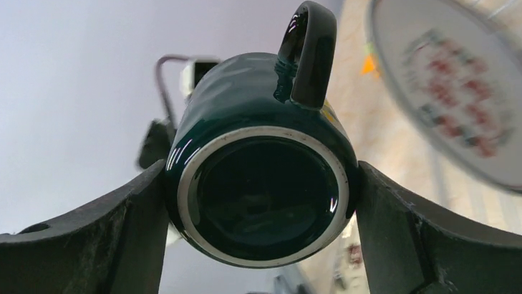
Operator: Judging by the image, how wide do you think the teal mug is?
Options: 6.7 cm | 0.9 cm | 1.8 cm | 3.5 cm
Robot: 6.7 cm
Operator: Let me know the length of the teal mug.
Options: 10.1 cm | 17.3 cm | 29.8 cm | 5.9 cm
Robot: 10.1 cm
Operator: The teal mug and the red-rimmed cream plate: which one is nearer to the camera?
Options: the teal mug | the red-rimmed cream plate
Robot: the teal mug
